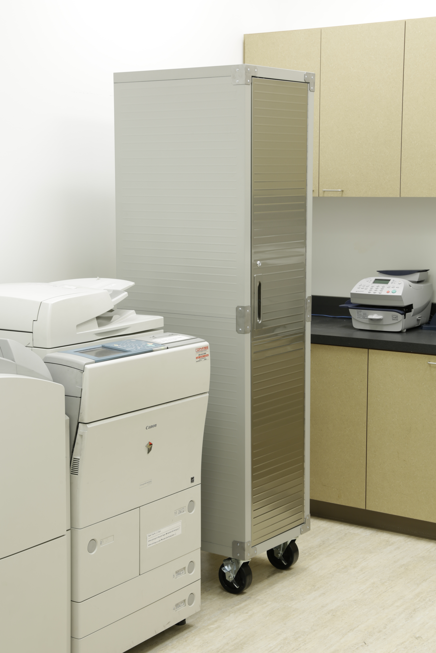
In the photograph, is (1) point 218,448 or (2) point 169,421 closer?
(2) point 169,421

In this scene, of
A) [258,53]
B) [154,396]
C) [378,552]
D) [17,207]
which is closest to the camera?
[154,396]

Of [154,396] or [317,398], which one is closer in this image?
[154,396]

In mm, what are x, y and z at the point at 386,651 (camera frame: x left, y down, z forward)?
(-555, 1073, 2307)

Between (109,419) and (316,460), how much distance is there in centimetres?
164

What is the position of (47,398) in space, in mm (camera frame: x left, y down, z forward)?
(453, 190, 1860)

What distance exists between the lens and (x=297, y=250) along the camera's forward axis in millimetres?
2727

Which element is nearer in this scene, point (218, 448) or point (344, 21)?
point (218, 448)

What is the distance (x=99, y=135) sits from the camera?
291cm

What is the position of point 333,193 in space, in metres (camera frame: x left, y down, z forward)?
(-0.57, -0.66, 3.46)

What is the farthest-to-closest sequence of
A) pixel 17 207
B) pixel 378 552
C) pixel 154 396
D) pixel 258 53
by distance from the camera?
pixel 258 53 > pixel 378 552 > pixel 17 207 > pixel 154 396

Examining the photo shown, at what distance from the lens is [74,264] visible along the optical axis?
284 cm

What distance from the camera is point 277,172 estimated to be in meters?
2.58

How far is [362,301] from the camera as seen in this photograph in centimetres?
339

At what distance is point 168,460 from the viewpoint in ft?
7.52

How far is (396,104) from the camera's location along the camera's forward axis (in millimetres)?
3273

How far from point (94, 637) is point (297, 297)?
4.65 feet

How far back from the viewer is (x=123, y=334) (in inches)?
92.4

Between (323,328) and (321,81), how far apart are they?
121 cm

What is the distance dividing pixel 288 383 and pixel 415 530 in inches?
41.2

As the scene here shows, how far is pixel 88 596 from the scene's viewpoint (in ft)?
6.76

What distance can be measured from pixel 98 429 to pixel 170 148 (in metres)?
1.12

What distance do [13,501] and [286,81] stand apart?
174 cm
